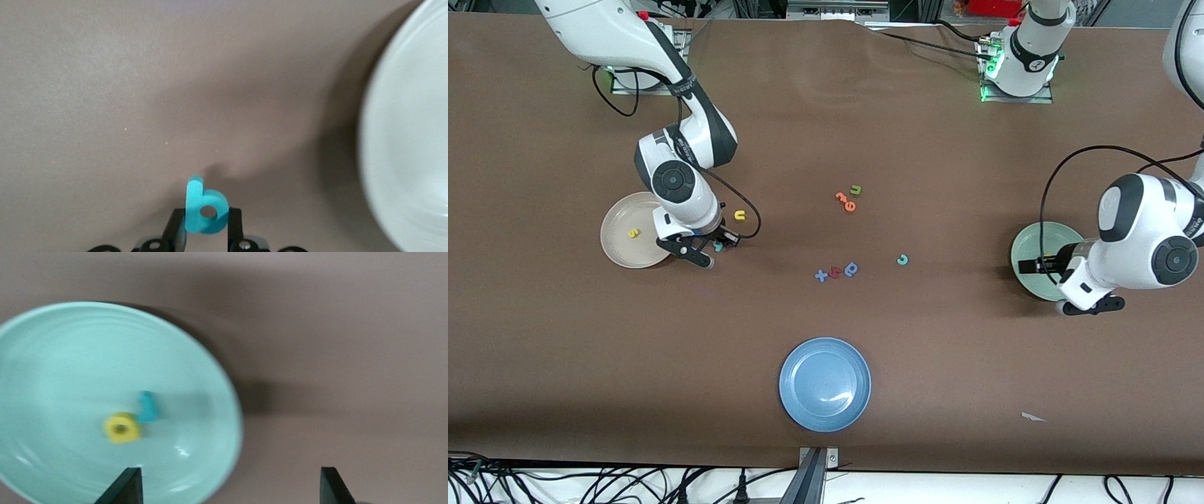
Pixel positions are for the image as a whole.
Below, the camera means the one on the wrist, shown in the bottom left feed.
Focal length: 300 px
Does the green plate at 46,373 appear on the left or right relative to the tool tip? Left
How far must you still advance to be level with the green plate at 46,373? 6.7 cm
